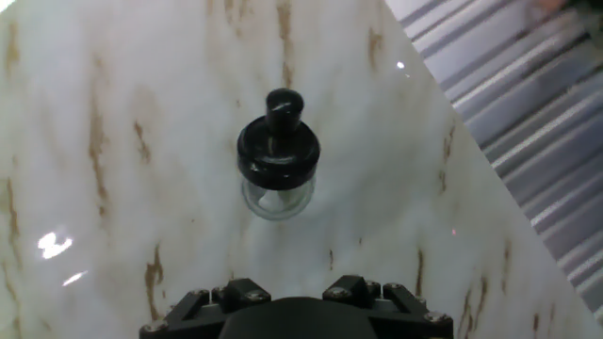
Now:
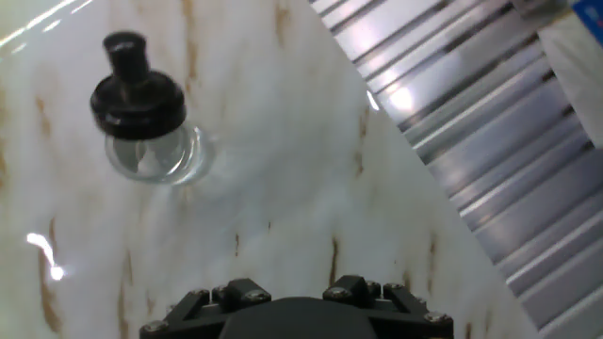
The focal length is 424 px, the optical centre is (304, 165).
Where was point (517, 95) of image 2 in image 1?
[585, 116]
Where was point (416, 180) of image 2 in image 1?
[494, 196]
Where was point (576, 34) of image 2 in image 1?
out of view
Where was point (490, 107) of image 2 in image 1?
[561, 128]
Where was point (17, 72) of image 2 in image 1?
[112, 96]
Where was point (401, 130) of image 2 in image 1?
[482, 150]
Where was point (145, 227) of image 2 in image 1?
[247, 245]
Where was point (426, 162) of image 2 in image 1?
[502, 177]
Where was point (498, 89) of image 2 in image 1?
[569, 111]
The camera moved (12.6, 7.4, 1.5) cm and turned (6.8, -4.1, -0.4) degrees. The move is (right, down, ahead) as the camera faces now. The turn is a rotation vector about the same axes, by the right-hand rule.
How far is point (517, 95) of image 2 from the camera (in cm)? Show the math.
Same point in image 1: (585, 116)
Lens distortion: small
Without the rotation = (585, 116) rotated by (-6.8, 4.1, 0.4) degrees = (629, 167)
Disparity in x = 629 - 517 = 112 px
Pixels from centre = 629 - 304 = 325 px
Depth = (focal length * move right - pixels from centre * move ahead) / disparity = (424 * 12.6 - 325 * 1.5) / 112 = (5342.4 - 487.5) / 112 = 4854.9 / 112 = 43.3 cm
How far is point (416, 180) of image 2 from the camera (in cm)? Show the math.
Same point in image 1: (494, 196)
Lens distortion: small
Without the rotation = (494, 196) rotated by (-6.8, 4.1, 0.4) degrees = (535, 251)
Disparity in x = 535 - 416 = 119 px
Pixels from centre = 535 - 304 = 231 px
Depth = (focal length * move right - pixels from centre * move ahead) / disparity = (424 * 12.6 - 231 * 1.5) / 119 = (5342.4 - 346.5) / 119 = 4995.9 / 119 = 42.0 cm
